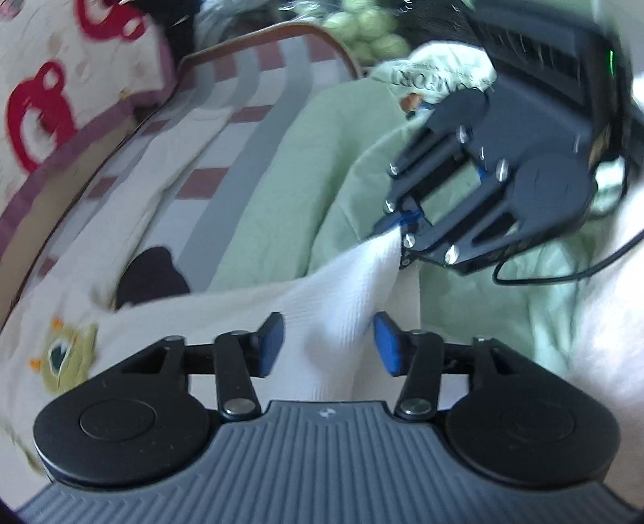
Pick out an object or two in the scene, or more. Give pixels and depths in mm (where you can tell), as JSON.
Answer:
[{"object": "striped sheet", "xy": [226, 169], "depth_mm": 387}, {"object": "crumpled pale cloth", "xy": [439, 69]}, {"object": "garment", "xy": [334, 310]}]

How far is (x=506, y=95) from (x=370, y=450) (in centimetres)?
16.2

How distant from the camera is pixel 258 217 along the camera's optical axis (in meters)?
0.312

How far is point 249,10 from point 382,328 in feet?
2.290

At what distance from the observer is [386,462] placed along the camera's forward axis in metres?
0.043

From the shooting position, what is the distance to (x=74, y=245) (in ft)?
1.061

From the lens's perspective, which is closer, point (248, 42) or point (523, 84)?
point (523, 84)

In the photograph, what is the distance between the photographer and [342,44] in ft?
1.526

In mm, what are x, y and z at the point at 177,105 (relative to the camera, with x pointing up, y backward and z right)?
(329, -578, -346)

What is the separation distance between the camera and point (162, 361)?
0.274 feet

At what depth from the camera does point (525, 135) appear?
0.359 feet

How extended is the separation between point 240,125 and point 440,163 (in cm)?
40.5

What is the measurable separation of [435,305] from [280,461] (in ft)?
0.682

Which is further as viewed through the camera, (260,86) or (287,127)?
(260,86)

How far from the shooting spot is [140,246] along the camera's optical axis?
32.4 centimetres

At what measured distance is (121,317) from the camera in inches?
9.60

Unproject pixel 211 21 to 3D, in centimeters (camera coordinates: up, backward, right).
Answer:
(51.1, -49.6, -25.9)

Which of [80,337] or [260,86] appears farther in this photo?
[260,86]
